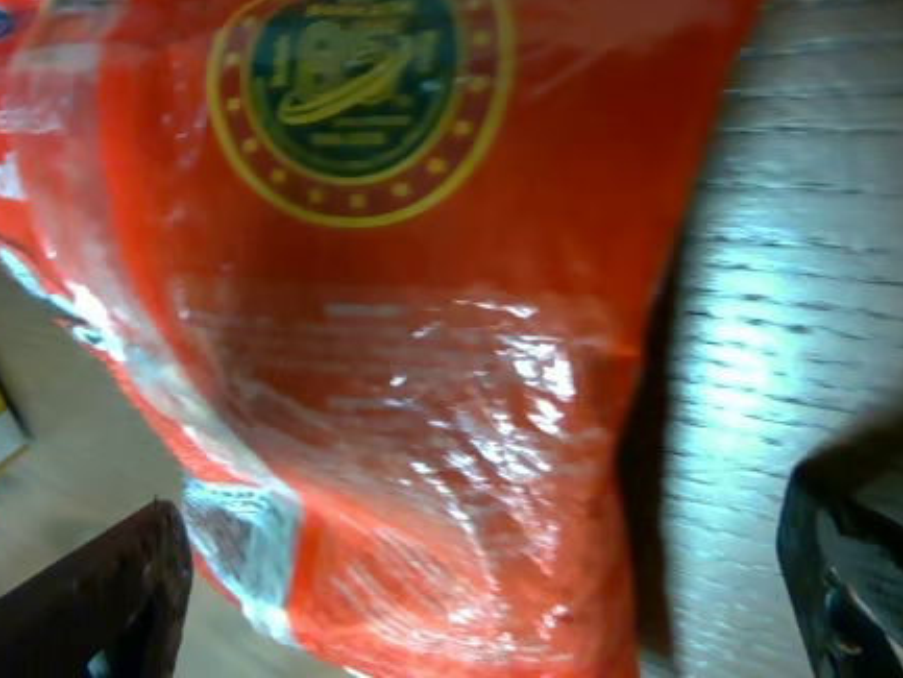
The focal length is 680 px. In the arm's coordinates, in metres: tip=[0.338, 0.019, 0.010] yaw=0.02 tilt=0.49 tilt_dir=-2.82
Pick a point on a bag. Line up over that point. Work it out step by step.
Bag: at (313, 147)
Spot straight below the gripper: (465, 548)
Error right in the picture ≈ -0.013 m
Error up in the picture ≈ 0.057 m
Picture right, in the arm's axes = (cos(yaw), sin(yaw)) = (cos(0.02), sin(0.02)) = (1.000, 0.020)
Picture up, in the arm's axes = (-sin(yaw), cos(yaw)) = (-0.020, 1.000)
Move = error right · picture right + error up · picture up = -0.013 · (1.000, 0.020) + 0.057 · (-0.020, 1.000) = (-0.014, 0.057) m
Target = tip + move = (0.338, 0.019) + (-0.014, 0.057) = (0.324, 0.076) m
Length of the move = √((-0.014)² + 0.057²) = 0.059 m
Lined up already (within 0.02 m)? 0.059 ≥ 0.02, so no
